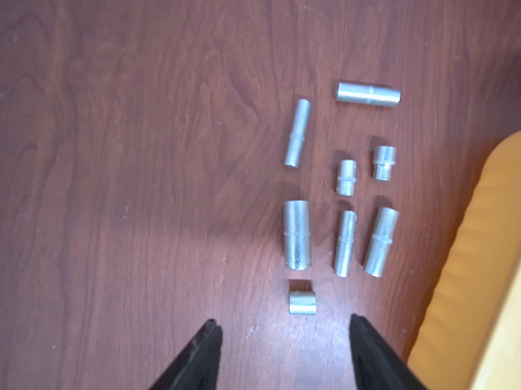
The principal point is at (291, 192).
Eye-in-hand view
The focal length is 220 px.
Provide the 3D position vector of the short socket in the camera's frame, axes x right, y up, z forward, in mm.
10, -72, 159
